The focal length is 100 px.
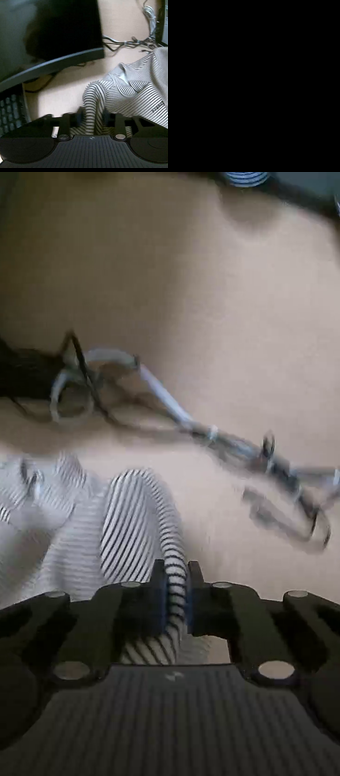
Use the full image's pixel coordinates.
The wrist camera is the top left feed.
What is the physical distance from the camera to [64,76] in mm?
284

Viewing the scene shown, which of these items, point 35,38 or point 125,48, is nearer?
point 35,38

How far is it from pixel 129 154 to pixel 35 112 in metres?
0.23

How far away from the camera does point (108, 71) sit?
272 millimetres

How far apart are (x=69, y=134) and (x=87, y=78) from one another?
0.21 m

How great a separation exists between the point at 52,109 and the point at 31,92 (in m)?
0.10

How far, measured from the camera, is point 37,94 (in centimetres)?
25.1

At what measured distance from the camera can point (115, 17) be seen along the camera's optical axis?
11.65 inches

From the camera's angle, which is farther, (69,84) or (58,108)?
(69,84)

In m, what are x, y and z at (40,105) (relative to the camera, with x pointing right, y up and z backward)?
(-0.110, -0.054, -0.223)

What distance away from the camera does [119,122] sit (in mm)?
79

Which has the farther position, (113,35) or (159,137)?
(113,35)

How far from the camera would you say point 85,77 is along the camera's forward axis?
0.27 metres

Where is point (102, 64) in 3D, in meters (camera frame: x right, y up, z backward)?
(0.058, 0.061, -0.297)

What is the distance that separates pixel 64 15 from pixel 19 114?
204 mm

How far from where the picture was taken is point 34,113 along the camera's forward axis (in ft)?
0.68

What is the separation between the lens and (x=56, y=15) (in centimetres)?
10.8
